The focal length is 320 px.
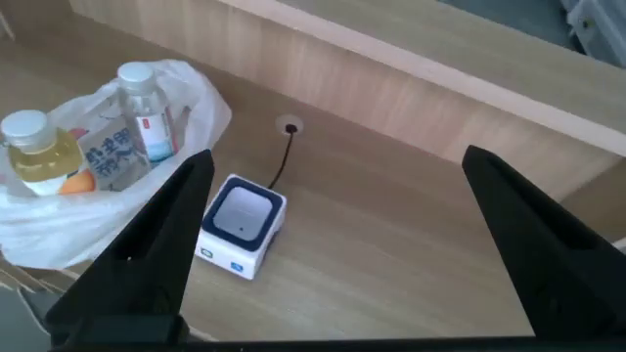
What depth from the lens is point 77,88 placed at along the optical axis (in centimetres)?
58.9

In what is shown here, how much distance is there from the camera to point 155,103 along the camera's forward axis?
39.1 cm

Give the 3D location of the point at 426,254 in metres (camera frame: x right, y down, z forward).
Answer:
(0.194, 0.134, 0.527)

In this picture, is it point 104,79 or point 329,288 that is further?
point 104,79

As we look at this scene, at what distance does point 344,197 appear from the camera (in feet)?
1.845

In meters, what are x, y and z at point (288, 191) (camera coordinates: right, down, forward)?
(-0.039, 0.029, 0.547)

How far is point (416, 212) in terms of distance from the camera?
22.53 inches

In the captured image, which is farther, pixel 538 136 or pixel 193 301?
pixel 538 136

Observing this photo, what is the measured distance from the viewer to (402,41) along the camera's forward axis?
36.9 cm

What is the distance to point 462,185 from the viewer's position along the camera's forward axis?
0.635 metres

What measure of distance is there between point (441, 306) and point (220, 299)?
32.6 cm

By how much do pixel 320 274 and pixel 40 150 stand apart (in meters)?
0.373

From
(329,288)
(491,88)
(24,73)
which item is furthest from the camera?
(24,73)

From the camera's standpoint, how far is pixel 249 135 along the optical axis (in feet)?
1.984

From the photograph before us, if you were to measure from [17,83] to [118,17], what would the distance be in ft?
0.803

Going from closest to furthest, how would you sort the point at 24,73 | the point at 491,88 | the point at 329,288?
1. the point at 491,88
2. the point at 329,288
3. the point at 24,73

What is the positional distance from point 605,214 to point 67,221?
78.6 centimetres

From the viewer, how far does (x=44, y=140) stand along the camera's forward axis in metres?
0.328

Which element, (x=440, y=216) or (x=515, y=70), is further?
(x=440, y=216)

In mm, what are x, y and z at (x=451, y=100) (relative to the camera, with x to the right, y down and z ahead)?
(249, -132, 560)

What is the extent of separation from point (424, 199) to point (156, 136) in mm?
462

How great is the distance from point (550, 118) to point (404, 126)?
0.293 meters

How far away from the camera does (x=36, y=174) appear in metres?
0.342
